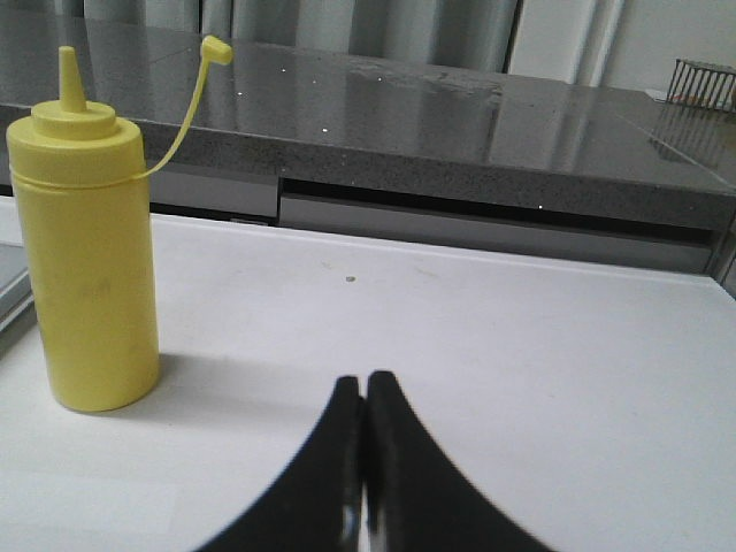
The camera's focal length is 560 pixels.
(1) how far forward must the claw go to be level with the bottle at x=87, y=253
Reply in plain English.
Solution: 17.3 cm from the fingertips.
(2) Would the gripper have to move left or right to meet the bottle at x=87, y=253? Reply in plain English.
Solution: I'd say left.
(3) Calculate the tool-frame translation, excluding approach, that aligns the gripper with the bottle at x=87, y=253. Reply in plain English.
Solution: It's 14.4 cm to the left and 2.6 cm down in the gripper's frame.
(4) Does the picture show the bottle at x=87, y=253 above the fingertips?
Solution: Yes.
